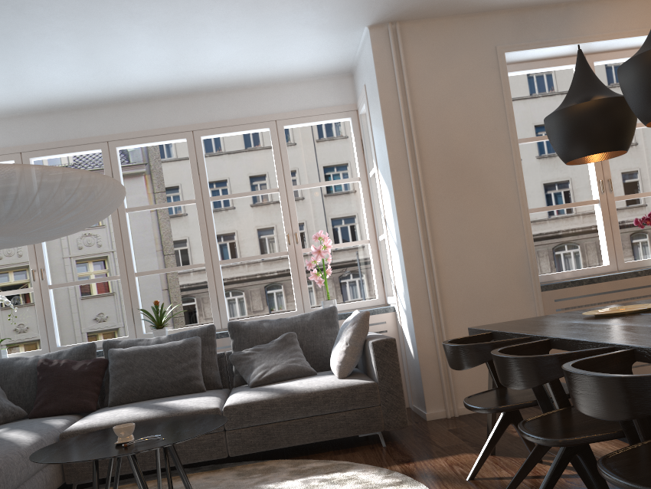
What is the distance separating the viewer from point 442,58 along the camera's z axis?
4.89 m

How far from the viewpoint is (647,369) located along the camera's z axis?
4792 millimetres

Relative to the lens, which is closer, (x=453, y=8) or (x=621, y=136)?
(x=621, y=136)

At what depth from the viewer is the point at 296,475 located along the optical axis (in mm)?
3645

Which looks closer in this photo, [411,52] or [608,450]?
[608,450]

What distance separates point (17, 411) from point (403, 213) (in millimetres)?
2946

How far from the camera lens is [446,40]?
16.1 feet

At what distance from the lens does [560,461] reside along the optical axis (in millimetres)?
2513

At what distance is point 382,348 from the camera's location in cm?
410

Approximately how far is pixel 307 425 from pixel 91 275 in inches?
2358

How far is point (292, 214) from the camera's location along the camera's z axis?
5660mm

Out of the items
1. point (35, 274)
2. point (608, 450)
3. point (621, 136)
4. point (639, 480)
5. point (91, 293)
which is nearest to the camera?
point (639, 480)

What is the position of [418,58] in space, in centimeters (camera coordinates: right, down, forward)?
(66, -131, 488)

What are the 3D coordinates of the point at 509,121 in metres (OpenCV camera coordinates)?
(1.31, -0.87, 4.87)

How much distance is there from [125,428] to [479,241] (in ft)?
9.44

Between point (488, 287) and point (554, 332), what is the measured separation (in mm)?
2084

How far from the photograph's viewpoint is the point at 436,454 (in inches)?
146

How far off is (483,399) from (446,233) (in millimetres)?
1932

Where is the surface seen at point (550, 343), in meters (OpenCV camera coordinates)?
(0.86, 0.38, 2.56)

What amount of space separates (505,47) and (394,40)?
793 millimetres

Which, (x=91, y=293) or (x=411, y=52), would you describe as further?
(x=91, y=293)

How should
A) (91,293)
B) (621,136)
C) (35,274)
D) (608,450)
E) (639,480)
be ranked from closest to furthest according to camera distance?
(639,480) → (621,136) → (608,450) → (35,274) → (91,293)

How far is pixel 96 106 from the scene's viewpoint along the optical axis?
5622 mm
